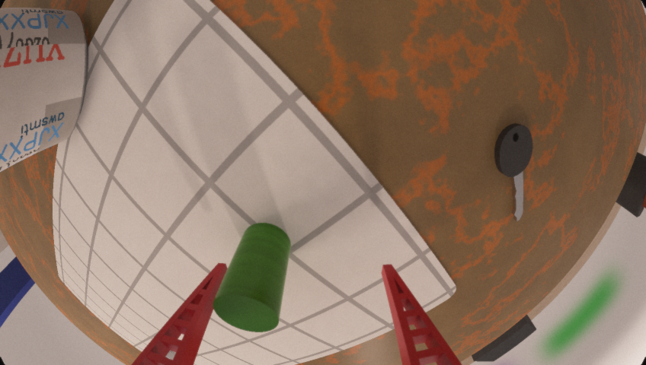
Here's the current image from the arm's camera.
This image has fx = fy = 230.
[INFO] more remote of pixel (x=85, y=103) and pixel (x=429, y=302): pixel (x=429, y=302)
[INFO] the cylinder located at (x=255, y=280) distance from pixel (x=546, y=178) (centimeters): 14.7
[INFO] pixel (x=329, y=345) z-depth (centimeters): 13.0
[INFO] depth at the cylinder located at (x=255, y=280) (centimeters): 6.0
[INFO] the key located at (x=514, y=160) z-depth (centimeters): 7.5
